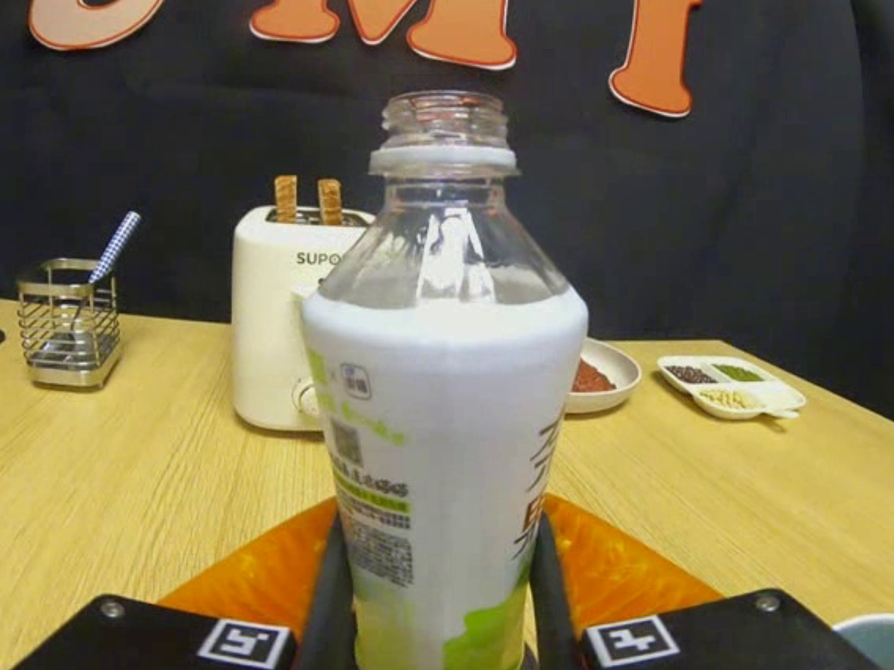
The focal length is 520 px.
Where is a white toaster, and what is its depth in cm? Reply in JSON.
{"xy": [284, 253], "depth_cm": 29.8}
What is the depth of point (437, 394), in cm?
8.0
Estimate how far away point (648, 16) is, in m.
0.615
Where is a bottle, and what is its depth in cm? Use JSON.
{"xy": [447, 316], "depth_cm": 8.1}
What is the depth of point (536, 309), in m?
0.086
